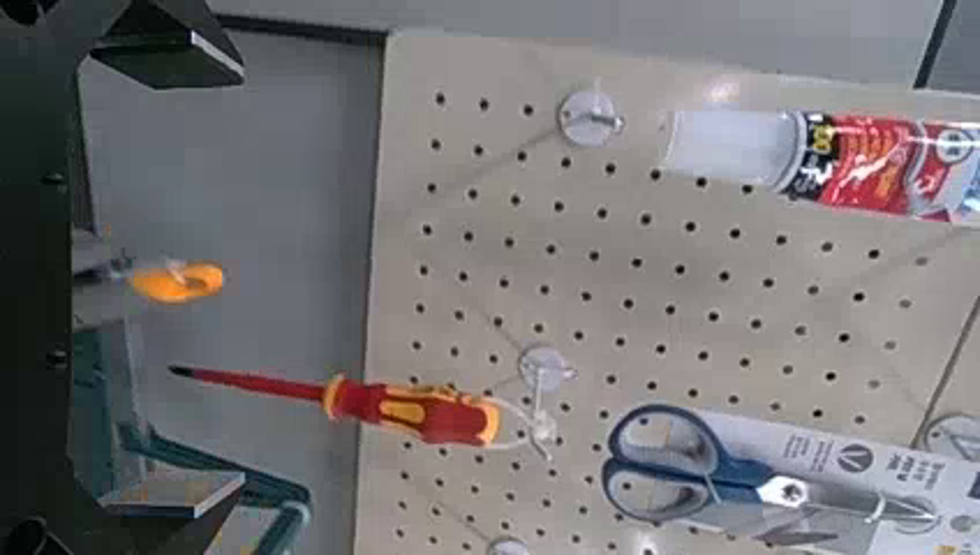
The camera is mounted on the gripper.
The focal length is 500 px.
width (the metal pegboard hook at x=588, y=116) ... 35 millimeters.
